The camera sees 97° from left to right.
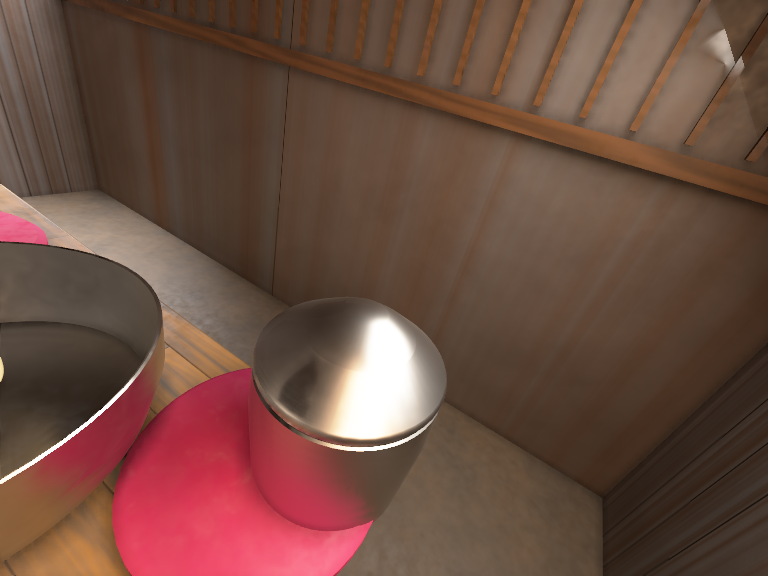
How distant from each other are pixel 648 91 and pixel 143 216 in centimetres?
355.9

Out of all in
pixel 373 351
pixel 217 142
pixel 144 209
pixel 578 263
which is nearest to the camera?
pixel 373 351

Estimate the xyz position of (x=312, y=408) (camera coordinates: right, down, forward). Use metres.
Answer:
(-0.102, 0.172, 0.489)

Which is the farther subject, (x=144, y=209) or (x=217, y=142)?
(x=144, y=209)

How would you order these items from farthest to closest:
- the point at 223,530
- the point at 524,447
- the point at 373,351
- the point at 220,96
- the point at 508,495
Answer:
1. the point at 220,96
2. the point at 524,447
3. the point at 508,495
4. the point at 223,530
5. the point at 373,351

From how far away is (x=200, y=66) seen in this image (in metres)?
2.073

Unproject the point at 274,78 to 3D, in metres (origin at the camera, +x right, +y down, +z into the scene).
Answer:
(-0.588, -1.125, 1.835)

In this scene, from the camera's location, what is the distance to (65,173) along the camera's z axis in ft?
9.887

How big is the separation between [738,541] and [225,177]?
2.851 meters

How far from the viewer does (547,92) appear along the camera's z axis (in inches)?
49.50

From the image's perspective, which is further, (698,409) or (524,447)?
(524,447)

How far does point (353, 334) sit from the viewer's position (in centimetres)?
53.6

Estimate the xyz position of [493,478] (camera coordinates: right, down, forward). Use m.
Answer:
(0.536, 0.933, 1.673)

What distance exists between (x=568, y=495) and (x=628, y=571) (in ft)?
1.335

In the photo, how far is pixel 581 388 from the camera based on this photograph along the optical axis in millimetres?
1579

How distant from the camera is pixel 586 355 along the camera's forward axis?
4.973ft

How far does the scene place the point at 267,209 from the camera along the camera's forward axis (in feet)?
7.253

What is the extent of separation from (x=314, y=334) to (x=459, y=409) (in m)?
1.665

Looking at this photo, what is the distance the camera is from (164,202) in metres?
2.786

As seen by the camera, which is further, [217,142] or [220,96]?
[217,142]

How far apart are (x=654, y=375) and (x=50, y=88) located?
4.418 metres

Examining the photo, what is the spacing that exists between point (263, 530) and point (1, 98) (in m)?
3.704

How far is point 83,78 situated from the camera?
2.752 m
